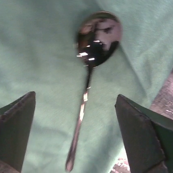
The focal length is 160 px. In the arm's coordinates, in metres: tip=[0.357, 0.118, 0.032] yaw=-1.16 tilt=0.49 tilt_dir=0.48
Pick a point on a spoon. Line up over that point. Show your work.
Spoon: at (98, 39)
Going straight down, the gripper lands at: (75, 87)
Error right in the picture ~ 0.021 m
Error up in the picture ~ 0.053 m
Picture right, in the arm's axes = (cos(yaw), sin(yaw)) = (cos(-1.16), sin(-1.16)) = (0.399, -0.917)
Picture up, in the arm's axes = (-sin(yaw), cos(yaw)) = (0.917, 0.399)
Move = error right * picture right + error up * picture up = 0.021 * (0.399, -0.917) + 0.053 * (0.917, 0.399) = (0.057, 0.002) m
Goal = tip + move = (0.357, 0.118) + (0.057, 0.002) = (0.414, 0.120) m
Distance to move = sqrt(0.057**2 + 0.002**2) = 0.057 m
Lined up to begin with (within 0.02 m)? 0.057 >= 0.02, so no
